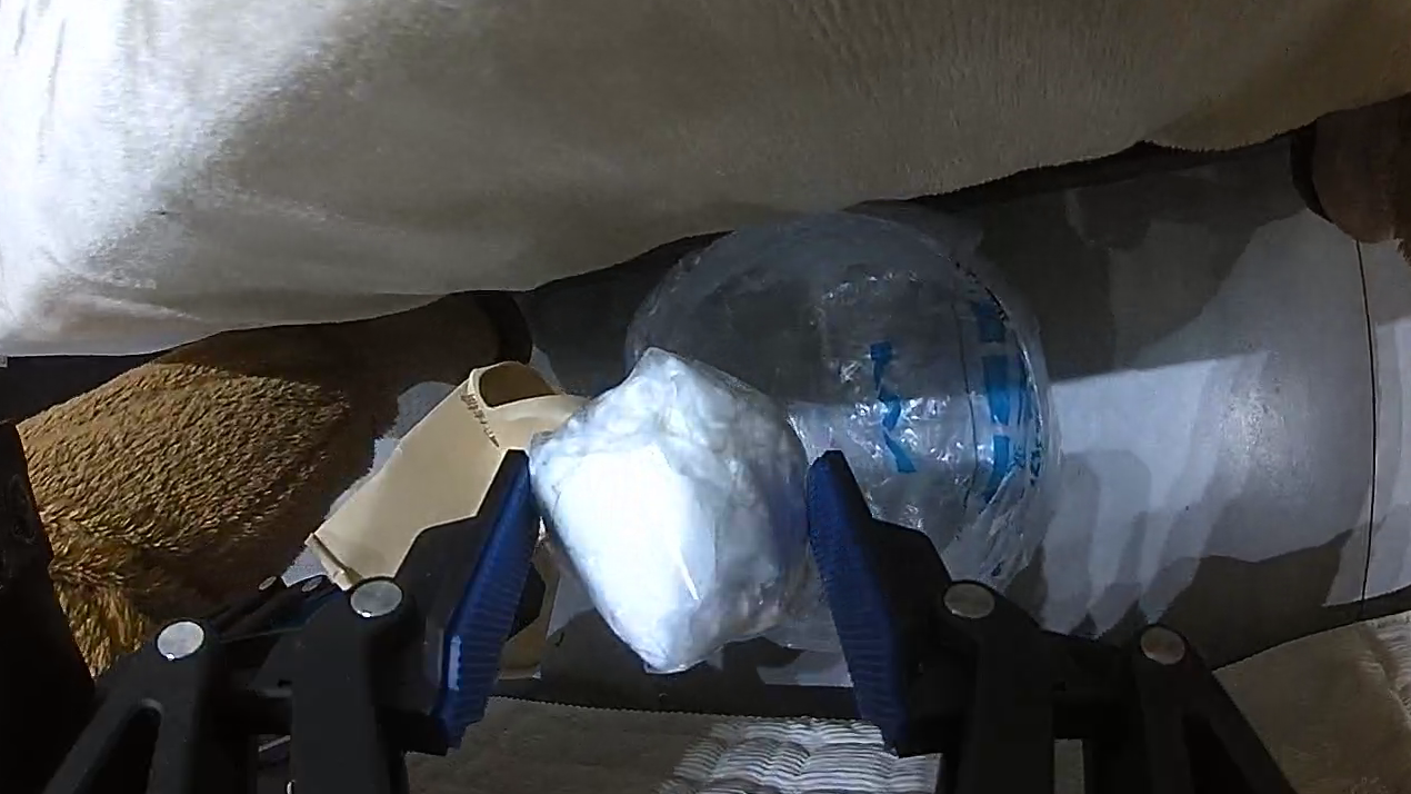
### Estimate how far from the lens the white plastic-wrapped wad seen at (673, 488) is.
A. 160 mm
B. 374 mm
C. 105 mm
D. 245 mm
C

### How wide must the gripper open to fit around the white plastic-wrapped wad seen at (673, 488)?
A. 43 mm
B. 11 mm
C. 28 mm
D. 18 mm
A

